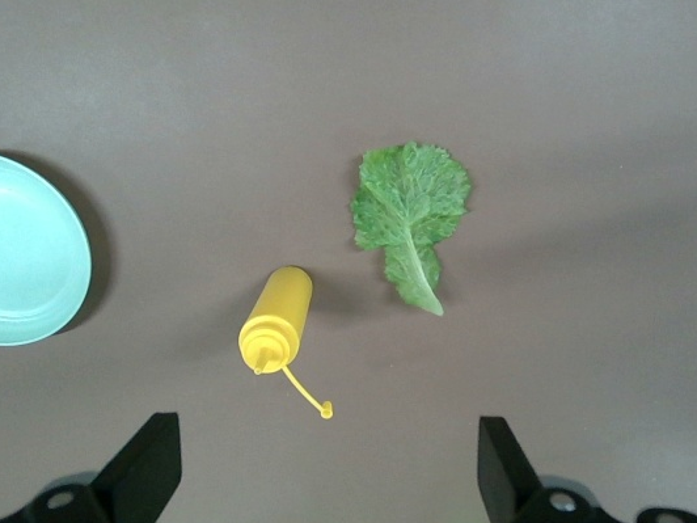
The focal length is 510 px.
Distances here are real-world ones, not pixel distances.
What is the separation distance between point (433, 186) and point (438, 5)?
166 millimetres

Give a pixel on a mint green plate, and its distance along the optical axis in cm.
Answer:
(5, 249), 52.6 cm

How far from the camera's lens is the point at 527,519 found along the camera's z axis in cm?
10.1

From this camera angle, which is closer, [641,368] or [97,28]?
[97,28]

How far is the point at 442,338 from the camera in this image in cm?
55.6

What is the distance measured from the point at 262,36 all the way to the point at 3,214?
0.315m

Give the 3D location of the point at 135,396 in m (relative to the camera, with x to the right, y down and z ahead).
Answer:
(-0.240, 0.152, 0.584)

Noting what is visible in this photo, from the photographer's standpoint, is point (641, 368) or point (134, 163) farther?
point (641, 368)

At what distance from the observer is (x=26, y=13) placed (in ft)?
1.522

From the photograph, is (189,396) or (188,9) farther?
(189,396)

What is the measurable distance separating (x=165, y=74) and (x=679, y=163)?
513mm

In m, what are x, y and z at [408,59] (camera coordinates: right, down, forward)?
(0.056, -0.191, 0.469)

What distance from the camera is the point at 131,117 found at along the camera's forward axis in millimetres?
490

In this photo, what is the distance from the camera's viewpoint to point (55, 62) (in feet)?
1.562

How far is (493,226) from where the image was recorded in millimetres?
516

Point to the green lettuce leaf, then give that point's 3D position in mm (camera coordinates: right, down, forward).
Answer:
[409,209], at (59, -51, 488)

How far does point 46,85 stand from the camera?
19.01 inches

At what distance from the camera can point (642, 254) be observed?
1.712ft

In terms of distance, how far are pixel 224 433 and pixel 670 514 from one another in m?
0.561

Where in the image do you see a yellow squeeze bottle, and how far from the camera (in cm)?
(273,321), 40.0 cm
